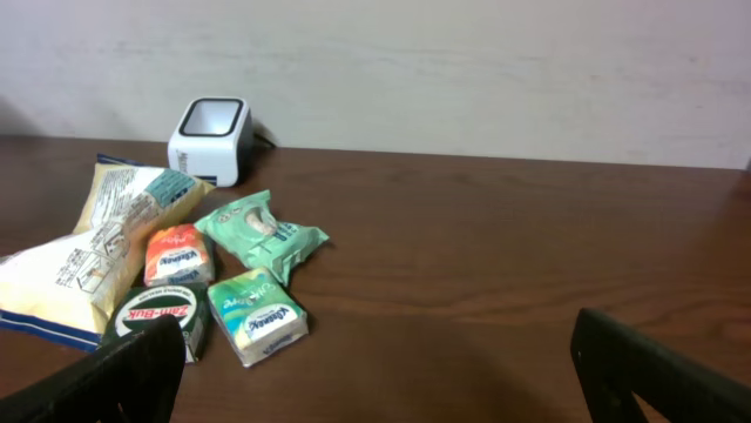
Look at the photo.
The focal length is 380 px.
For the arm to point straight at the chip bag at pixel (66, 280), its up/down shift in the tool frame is 9.5 cm down.
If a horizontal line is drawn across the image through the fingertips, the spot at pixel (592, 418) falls below it.
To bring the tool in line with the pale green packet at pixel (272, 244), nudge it left.
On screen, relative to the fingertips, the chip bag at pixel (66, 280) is higher.
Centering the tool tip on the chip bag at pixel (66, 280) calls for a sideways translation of 23.1 cm left.
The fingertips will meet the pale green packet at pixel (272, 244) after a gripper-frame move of 9.0 cm left, 9.8 cm down and 22.2 cm forward.
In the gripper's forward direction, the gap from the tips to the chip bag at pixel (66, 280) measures 16.3 cm.
